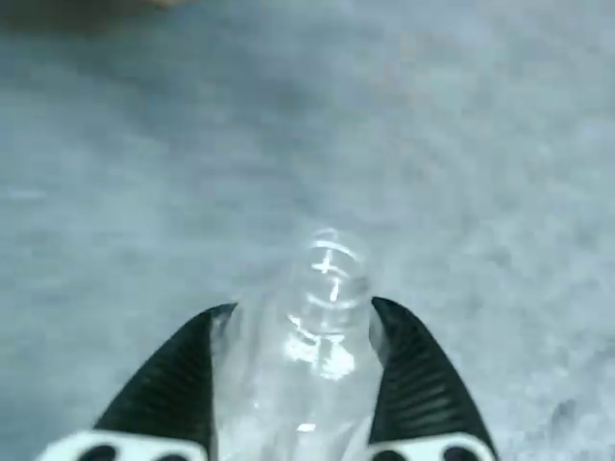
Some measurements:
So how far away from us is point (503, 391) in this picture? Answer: 202mm.
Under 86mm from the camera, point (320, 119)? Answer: No.
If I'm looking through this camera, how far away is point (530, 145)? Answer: 168mm.
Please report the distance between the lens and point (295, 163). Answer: 167mm.
